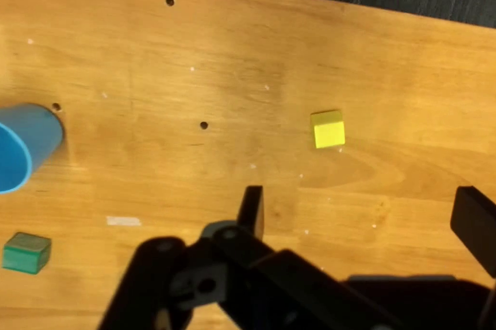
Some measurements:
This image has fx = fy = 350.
estimated width of the yellow block: 35 millimetres.
measured depth of the blue cup: 345 millimetres.
